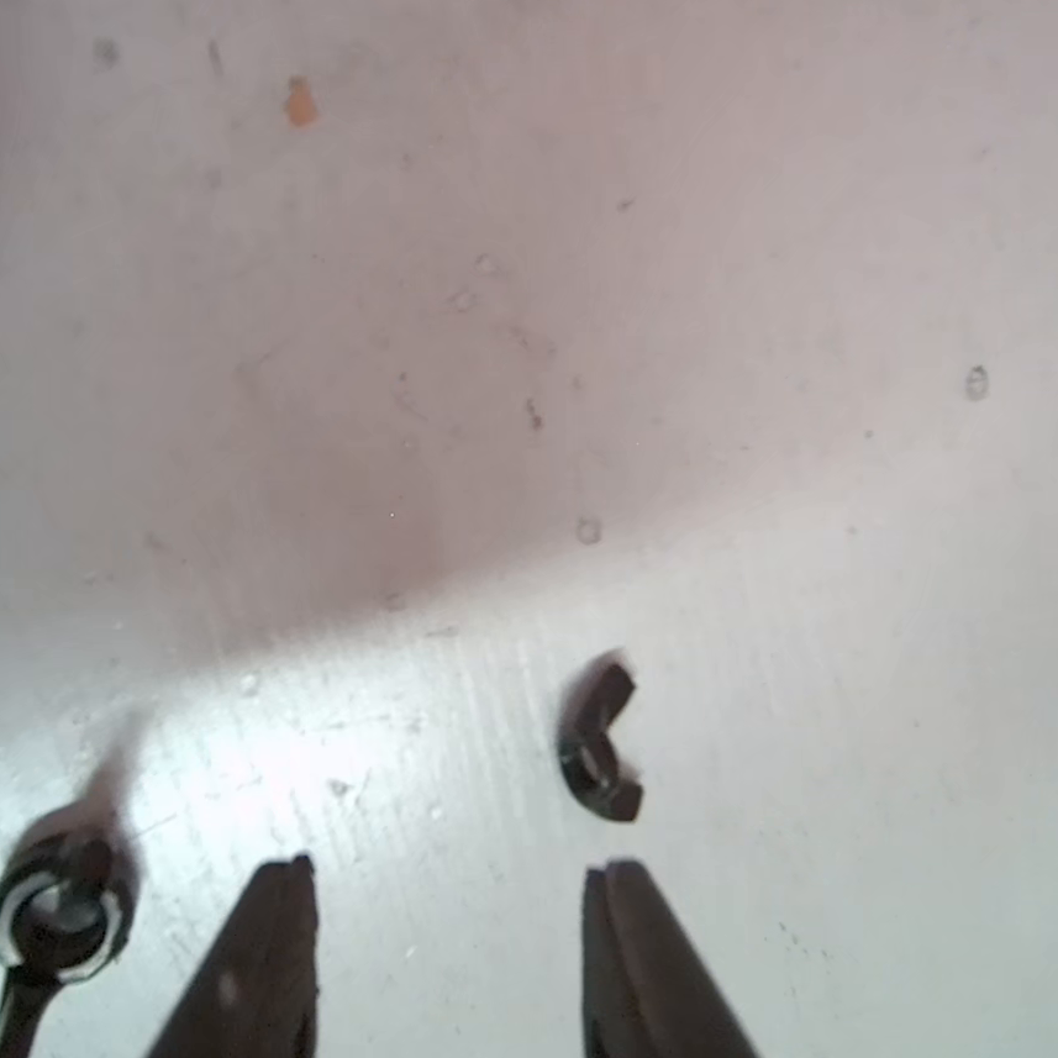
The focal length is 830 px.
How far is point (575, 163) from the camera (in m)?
0.132
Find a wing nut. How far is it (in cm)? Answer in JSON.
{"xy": [598, 742], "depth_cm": 14.5}
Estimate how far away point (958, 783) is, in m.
0.169
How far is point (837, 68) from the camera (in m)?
0.140
